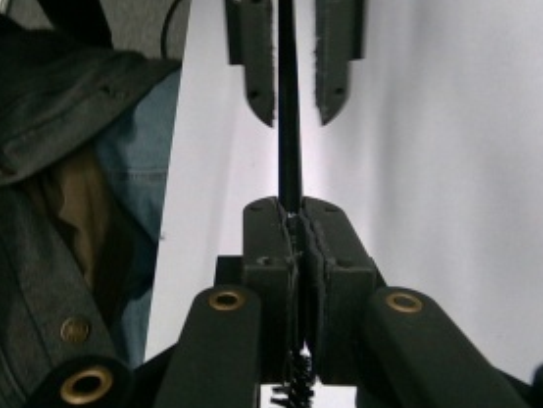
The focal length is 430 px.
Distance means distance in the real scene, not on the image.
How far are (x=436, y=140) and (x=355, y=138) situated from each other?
0.127 ft

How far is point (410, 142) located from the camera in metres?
0.21

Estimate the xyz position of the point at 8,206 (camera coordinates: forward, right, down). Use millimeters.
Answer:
(272, -174, 2)

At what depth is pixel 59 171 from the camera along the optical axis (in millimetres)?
300

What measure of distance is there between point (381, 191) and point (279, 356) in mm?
146

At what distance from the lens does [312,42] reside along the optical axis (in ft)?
0.77

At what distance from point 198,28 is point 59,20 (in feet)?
1.04

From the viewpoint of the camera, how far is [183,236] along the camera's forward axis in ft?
0.70

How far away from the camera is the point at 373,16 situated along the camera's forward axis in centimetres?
23.8

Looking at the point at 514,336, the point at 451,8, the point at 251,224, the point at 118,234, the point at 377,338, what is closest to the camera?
the point at 377,338

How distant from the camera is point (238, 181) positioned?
0.22 meters

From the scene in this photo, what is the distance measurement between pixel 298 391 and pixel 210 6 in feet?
0.77

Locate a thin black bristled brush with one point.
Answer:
[287, 112]

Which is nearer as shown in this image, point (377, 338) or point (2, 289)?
point (377, 338)

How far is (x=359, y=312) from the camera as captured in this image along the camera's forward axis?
0.240 ft

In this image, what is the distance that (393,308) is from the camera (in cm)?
6.7

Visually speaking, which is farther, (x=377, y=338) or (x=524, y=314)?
(x=524, y=314)

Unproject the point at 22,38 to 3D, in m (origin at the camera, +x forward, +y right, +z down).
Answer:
(0.369, -0.225, -0.150)
